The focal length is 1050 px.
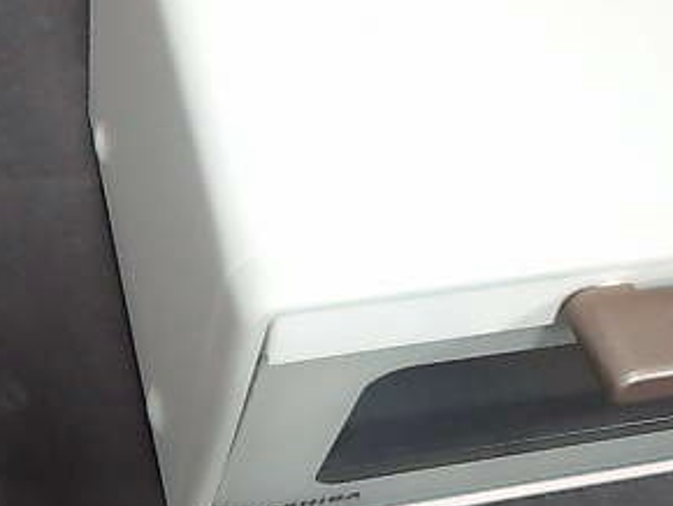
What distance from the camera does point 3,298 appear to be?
44.1 cm

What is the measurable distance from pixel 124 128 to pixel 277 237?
15.3 centimetres

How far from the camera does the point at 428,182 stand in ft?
0.81

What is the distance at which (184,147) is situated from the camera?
25.9 centimetres

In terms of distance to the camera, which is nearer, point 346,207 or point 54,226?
point 346,207

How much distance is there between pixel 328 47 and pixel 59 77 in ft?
0.93

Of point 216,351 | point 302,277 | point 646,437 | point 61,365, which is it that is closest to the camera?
point 302,277

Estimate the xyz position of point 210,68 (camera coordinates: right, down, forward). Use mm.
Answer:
(-31, -45, 258)

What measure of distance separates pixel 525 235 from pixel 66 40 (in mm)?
352

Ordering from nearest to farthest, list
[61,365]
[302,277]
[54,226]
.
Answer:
1. [302,277]
2. [61,365]
3. [54,226]

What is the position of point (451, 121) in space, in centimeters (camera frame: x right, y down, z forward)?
(2.7, -3.1, 26.0)

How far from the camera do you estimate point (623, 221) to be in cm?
25.3

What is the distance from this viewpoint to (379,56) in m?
0.27

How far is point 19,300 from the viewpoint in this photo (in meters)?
0.44

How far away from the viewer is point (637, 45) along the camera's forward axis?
28.7cm

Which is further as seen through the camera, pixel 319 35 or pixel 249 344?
pixel 319 35

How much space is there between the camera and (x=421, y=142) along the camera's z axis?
0.26m

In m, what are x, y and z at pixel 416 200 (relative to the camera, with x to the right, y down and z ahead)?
(0.018, -0.012, 0.245)

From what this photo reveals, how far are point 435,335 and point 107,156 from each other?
211mm

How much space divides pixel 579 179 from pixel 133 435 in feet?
0.76

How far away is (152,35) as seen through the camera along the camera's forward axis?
0.934ft

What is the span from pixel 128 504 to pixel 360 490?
0.10m

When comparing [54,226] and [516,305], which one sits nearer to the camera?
[516,305]
